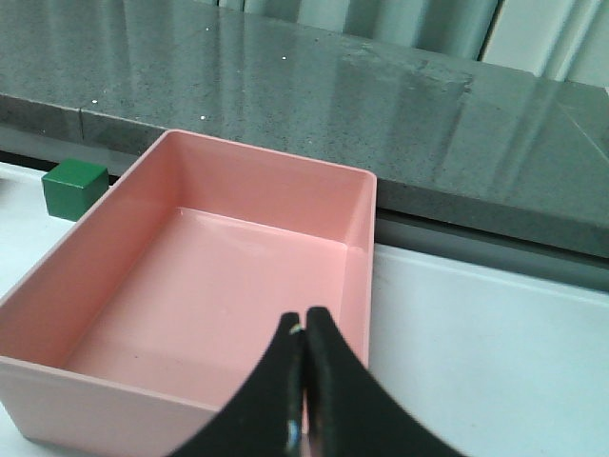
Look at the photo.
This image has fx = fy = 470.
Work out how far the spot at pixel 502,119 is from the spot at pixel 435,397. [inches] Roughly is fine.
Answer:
20 in
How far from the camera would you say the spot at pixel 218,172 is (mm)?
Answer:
535 mm
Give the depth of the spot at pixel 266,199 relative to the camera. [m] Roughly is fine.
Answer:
0.55 m
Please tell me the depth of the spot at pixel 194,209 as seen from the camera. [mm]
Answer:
568 mm
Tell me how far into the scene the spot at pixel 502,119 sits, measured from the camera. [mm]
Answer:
768 mm
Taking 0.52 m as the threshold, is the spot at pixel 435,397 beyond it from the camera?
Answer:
No
